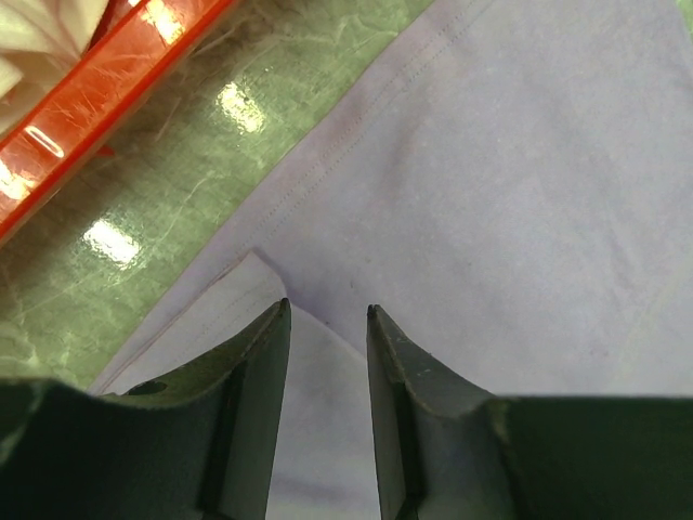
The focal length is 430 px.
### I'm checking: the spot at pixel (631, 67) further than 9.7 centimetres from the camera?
yes

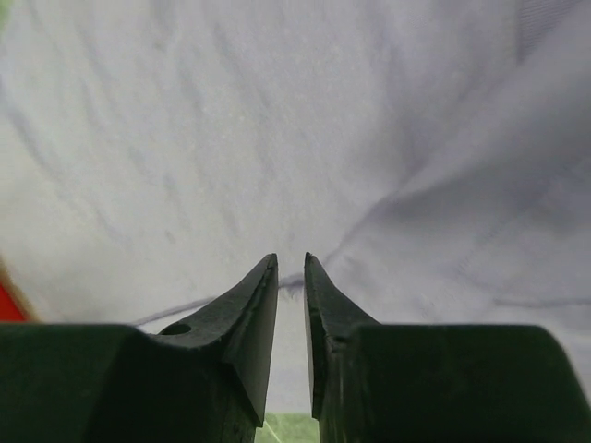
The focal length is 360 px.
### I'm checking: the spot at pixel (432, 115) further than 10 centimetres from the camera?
yes

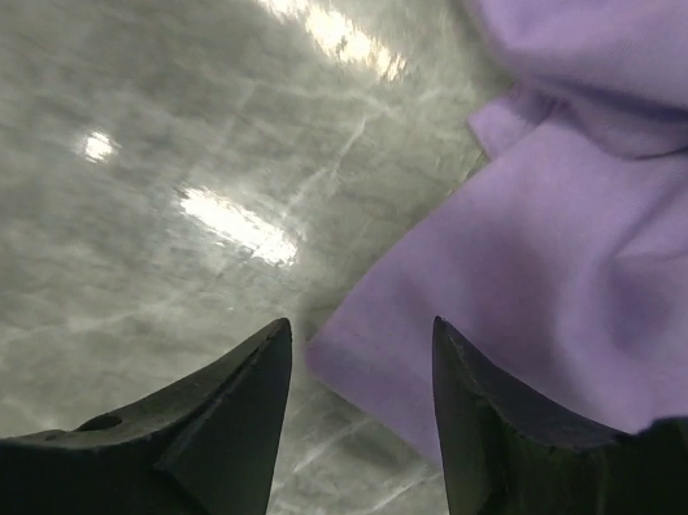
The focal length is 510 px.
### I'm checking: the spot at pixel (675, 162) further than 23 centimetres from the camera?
no

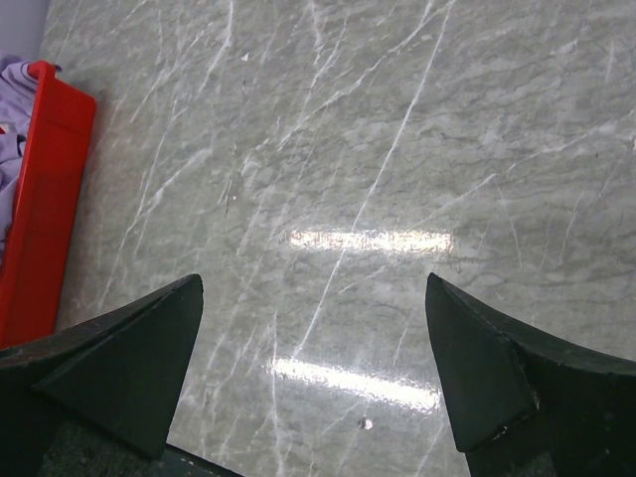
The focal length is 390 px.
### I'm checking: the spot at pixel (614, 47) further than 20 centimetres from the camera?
yes

